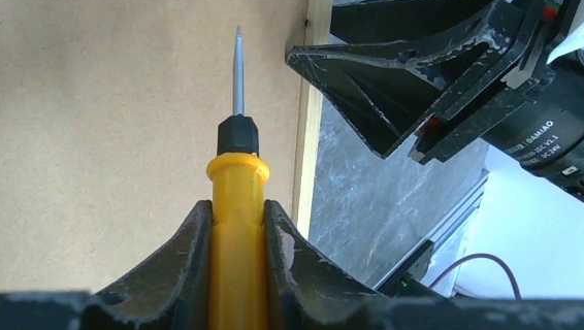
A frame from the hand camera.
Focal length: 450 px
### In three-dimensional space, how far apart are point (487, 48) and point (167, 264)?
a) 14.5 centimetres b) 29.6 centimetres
a

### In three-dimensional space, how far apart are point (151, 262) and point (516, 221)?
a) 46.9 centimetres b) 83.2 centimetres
b

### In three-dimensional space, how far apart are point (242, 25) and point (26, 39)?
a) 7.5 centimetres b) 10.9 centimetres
b

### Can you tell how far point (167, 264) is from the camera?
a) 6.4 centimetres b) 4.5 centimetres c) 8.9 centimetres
c

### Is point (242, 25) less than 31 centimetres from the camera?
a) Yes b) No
a

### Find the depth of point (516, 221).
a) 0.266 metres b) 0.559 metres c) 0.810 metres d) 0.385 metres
c

